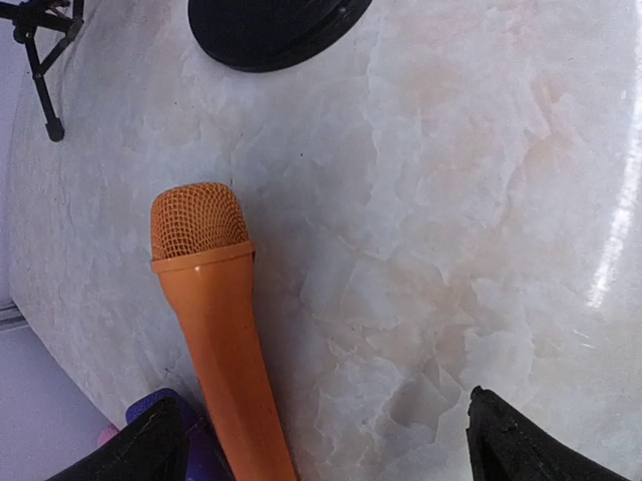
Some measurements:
How much approach distance remains between the fingertips and the orange plastic microphone at (202, 245)? (Unit: inches) Format: JSON
Answer:
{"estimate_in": 2.3}
What lateral offset separates the orange plastic microphone at (202, 245) from the gripper's fingertips? (Unit: inches) Format: JSON Use signs: + is left.
Answer:
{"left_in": 1.9}
Measure how far the orange plastic microphone at (202, 245) sits above or below the gripper's centerline in the wrist view. (Unit: inches) Format: JSON Use signs: + is down.
Answer:
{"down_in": -1.0}
